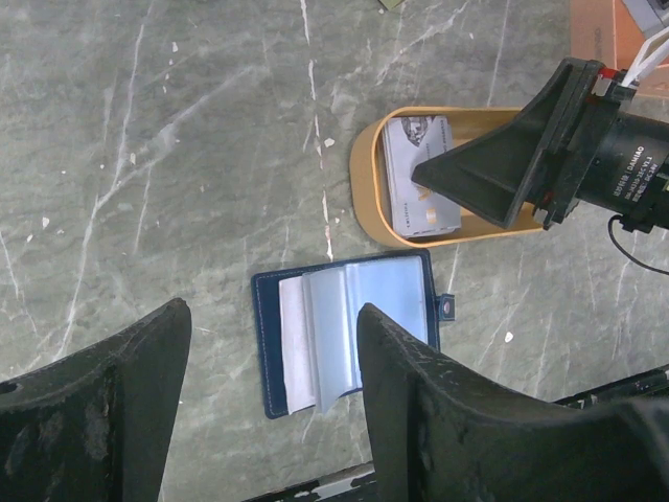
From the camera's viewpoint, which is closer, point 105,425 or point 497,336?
point 105,425

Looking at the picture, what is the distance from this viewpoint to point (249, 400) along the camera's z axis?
32.0 centimetres

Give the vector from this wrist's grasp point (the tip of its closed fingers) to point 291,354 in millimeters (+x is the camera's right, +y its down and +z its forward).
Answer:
(-10, 52, 160)

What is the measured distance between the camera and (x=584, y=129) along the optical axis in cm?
26.8

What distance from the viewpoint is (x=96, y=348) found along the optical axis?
0.094 m

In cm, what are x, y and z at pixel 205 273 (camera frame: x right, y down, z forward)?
(-9.0, 1.6, 30.7)

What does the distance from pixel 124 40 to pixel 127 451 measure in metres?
0.284

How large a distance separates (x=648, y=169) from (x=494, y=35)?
221mm

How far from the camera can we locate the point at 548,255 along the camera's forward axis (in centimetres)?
45.4

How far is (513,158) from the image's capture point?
29.2 cm

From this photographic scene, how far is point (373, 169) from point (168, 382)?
24.0 centimetres

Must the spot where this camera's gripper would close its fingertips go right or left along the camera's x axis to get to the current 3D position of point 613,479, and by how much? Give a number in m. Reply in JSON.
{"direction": "right", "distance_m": 0.043}

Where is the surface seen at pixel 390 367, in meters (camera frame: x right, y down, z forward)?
(0.012, 0.026, 0.101)

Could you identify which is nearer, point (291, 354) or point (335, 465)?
point (291, 354)

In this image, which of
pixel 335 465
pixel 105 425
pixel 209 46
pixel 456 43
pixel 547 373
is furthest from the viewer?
pixel 547 373

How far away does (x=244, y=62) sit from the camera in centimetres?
32.1

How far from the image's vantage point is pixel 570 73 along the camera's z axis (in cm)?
25.5

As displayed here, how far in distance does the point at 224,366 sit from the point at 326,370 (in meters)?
0.072

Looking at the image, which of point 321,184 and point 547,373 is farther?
point 547,373

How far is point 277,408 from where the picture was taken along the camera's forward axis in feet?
1.033

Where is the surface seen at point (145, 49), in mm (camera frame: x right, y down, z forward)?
(-126, -135, 290)

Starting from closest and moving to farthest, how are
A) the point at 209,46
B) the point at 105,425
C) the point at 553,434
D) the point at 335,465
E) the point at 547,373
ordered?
the point at 553,434 < the point at 105,425 < the point at 209,46 < the point at 335,465 < the point at 547,373

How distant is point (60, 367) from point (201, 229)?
229 millimetres

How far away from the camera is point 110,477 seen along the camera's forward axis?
0.261 ft

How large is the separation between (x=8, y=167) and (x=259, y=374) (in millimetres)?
212

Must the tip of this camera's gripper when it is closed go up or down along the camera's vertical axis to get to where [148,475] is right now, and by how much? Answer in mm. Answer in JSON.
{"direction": "down", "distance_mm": 35}

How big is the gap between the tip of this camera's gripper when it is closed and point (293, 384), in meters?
0.181
